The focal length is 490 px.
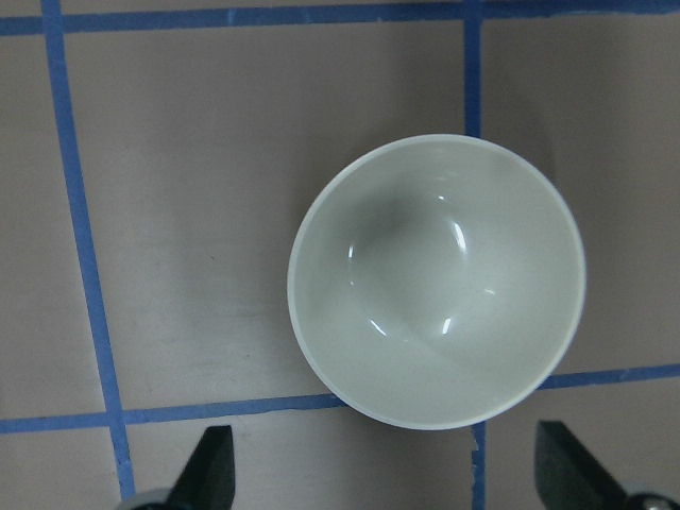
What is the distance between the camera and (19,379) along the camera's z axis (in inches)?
11.98

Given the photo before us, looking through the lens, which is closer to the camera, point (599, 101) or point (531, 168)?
point (531, 168)

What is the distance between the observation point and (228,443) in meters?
0.14

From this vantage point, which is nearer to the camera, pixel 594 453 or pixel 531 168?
pixel 531 168

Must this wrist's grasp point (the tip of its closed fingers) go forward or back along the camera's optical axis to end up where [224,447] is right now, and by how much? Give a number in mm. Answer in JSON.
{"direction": "back", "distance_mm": 25}

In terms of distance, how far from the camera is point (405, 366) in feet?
1.00

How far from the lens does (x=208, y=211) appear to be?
291mm

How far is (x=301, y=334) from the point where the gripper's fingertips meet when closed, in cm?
9.9

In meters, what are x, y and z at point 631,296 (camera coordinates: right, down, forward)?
(0.191, 0.026, 0.326)

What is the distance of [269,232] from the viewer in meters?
0.30

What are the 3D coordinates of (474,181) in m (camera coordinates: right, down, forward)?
(0.073, -0.042, 0.275)

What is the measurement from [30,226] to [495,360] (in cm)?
28.1

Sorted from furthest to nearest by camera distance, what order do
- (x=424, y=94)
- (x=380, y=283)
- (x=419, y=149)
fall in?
(x=380, y=283) → (x=424, y=94) → (x=419, y=149)

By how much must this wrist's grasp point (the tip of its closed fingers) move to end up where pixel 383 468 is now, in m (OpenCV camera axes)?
(0.015, 0.088, 0.180)

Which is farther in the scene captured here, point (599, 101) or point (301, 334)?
point (599, 101)

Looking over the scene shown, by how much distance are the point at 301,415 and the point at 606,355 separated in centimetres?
21.0

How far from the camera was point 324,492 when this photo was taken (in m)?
0.34

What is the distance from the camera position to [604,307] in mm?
327

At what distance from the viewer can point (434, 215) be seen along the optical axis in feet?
1.00

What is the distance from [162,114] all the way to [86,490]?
0.816ft

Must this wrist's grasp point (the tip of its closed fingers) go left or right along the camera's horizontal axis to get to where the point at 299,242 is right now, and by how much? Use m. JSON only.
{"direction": "left", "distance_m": 0.034}

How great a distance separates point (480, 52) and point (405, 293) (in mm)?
149

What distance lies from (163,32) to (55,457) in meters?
0.27

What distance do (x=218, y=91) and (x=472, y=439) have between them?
27.9 centimetres

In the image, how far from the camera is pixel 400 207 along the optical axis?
30.1 centimetres

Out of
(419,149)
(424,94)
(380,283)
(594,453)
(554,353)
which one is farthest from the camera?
(594,453)

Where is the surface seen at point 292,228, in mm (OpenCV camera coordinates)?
(-30, -17, 298)
